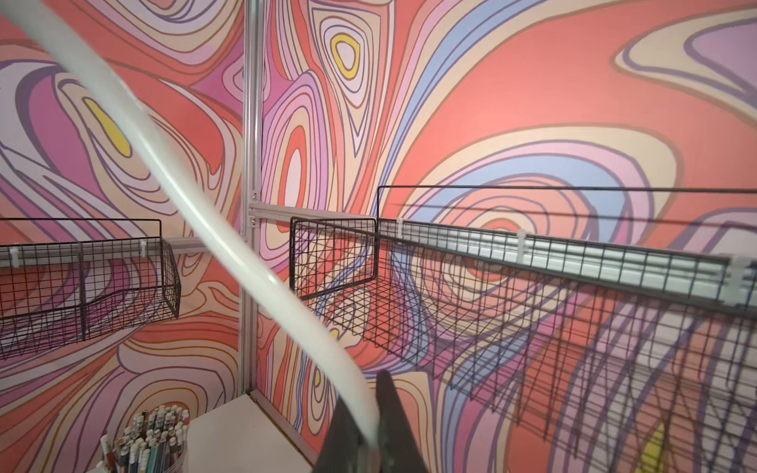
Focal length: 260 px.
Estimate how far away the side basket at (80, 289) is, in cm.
47.4
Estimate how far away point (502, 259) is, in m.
0.29
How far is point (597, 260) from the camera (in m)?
0.23
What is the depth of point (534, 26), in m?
0.31
